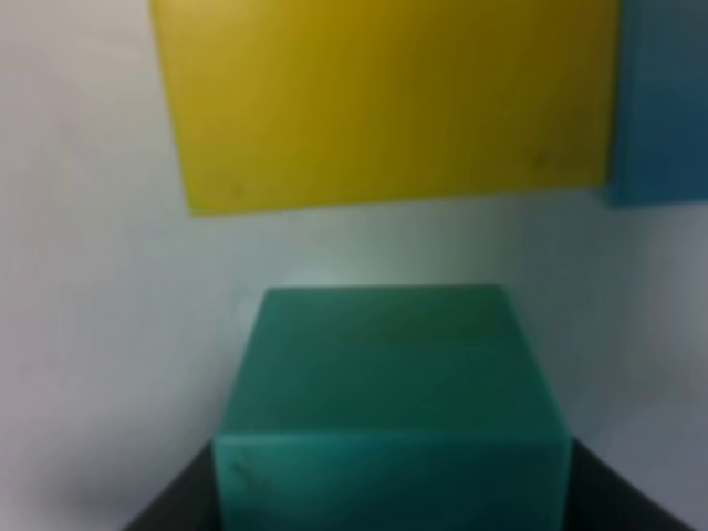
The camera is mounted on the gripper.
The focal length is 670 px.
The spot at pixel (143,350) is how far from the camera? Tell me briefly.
11.7 centimeters.
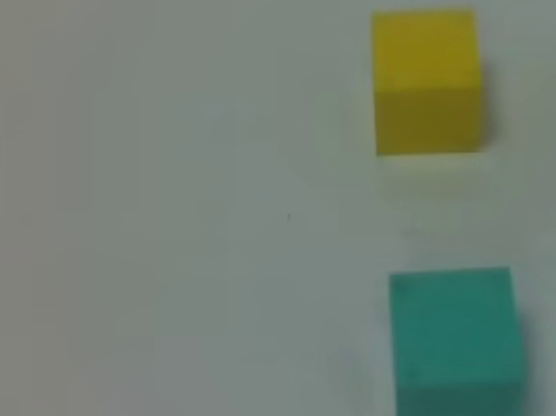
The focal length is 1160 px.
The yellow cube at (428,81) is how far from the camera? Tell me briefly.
41.0 centimeters.
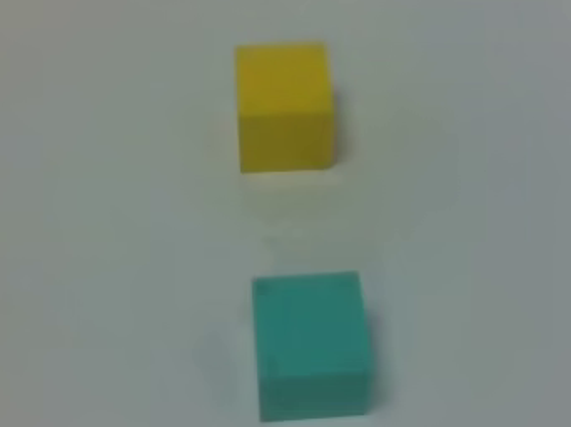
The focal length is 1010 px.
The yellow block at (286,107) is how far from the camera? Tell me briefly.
40.9 centimeters.
